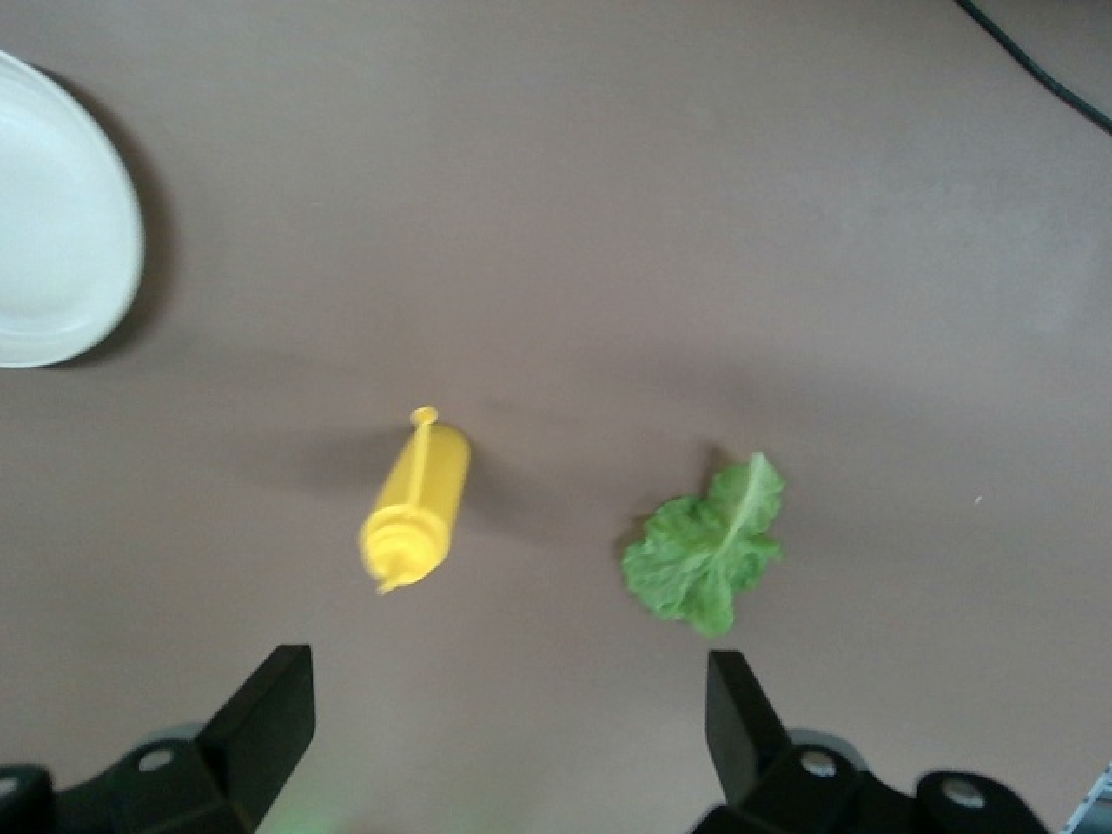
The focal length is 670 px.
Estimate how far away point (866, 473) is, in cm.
53.1
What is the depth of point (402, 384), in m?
0.49
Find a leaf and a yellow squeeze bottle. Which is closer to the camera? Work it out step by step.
Leaf: pixel (704, 551), depth ≈ 52.2 cm
Yellow squeeze bottle: pixel (407, 529), depth ≈ 37.0 cm
Compare the depths: 37.0 < 52.2
Closer: yellow squeeze bottle
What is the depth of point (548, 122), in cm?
43.7
